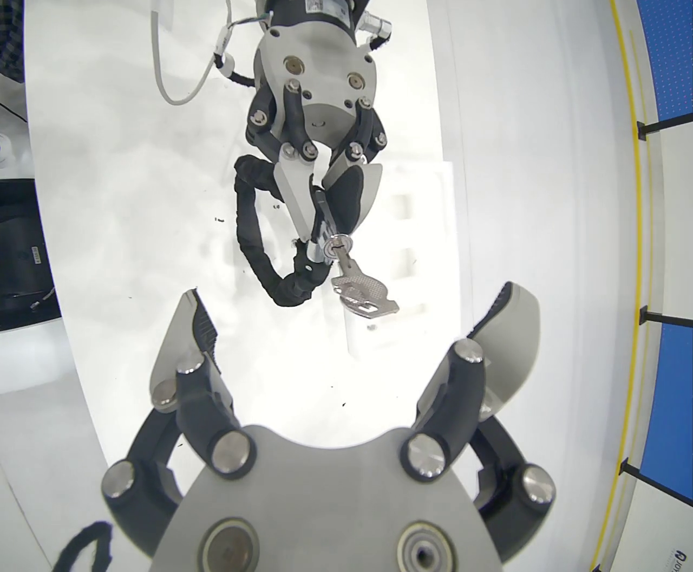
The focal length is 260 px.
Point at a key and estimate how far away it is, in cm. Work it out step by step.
Pixel: (361, 294)
Endpoints: (340, 299), (366, 274)
Size in the image = √((366 - 340)² + (299 - 274)²) = 36 px
Actual size ≈ 1.9 cm
Depth = focal length · actual size / size in the image = 260 · 1.9 / 36 = 13.7 cm
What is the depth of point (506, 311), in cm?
8.4
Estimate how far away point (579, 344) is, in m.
1.674
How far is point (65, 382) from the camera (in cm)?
81.2
